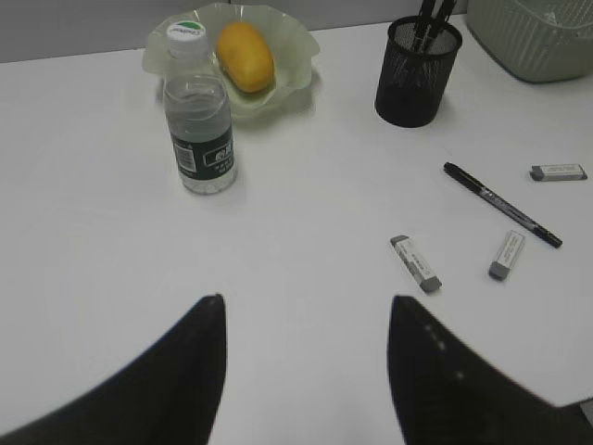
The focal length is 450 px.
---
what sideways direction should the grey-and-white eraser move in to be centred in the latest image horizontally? left
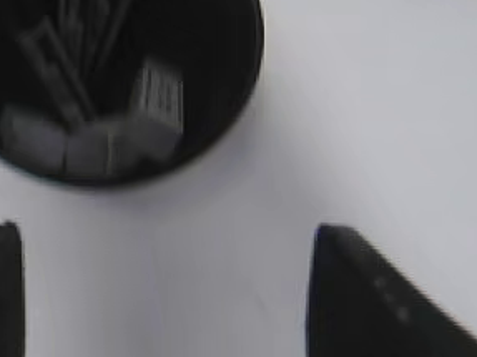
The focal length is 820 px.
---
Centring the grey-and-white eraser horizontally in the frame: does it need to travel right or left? right
